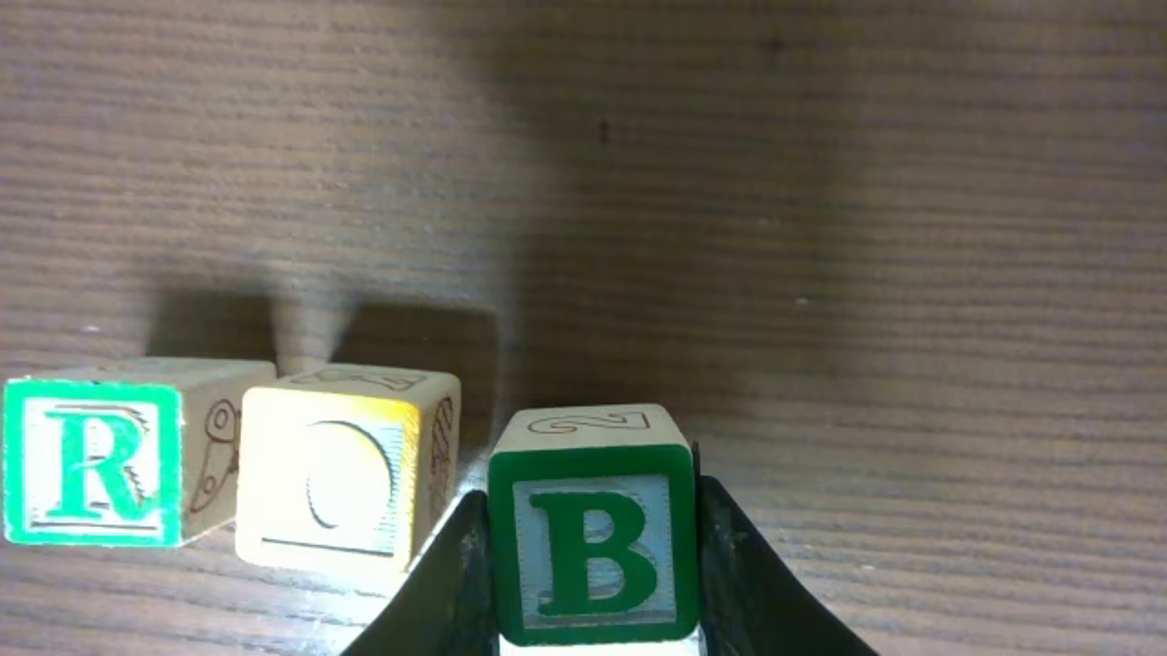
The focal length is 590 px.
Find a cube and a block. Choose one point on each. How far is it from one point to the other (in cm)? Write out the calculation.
Cube: pixel (351, 427), depth ~ 9.4 cm
Block: pixel (589, 474), depth ~ 8.4 cm
Difference in the image plane ~ 3.8 cm
Depth difference = 9.4 - 8.4 = 1.0 cm
Straight-line distance = sqrt(difference in the image plane**2 + depth difference**2) = sqrt(3.8**2 + 1.0**2) = 3.9 cm
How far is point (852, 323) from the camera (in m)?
0.12
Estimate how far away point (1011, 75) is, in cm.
11.7
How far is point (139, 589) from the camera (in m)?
0.13
